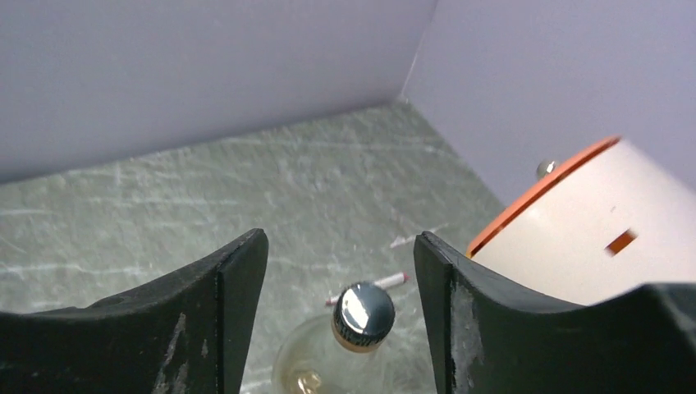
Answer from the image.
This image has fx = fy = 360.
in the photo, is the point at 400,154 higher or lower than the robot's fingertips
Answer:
higher
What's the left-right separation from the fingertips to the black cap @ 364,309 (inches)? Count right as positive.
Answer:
+0.4
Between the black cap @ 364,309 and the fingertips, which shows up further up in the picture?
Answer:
the fingertips
